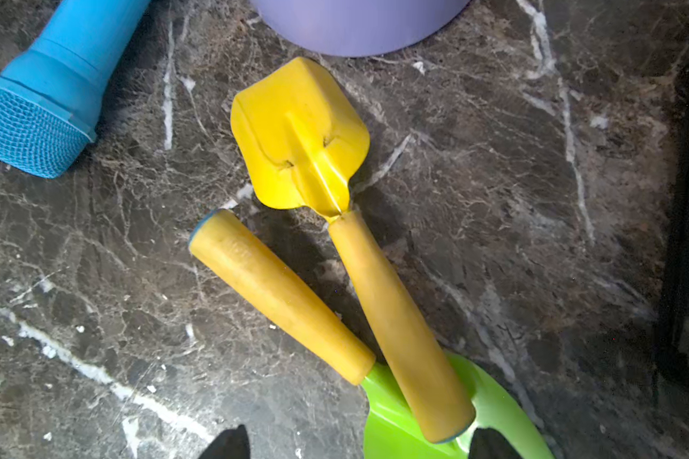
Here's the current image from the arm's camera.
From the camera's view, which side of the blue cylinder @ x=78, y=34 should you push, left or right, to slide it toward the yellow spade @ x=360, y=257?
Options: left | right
left
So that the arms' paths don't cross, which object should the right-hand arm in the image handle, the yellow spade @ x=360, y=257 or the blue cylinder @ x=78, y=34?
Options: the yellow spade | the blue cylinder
the yellow spade
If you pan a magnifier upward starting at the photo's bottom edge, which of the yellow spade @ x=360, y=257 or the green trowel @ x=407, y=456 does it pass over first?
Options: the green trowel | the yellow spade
the green trowel
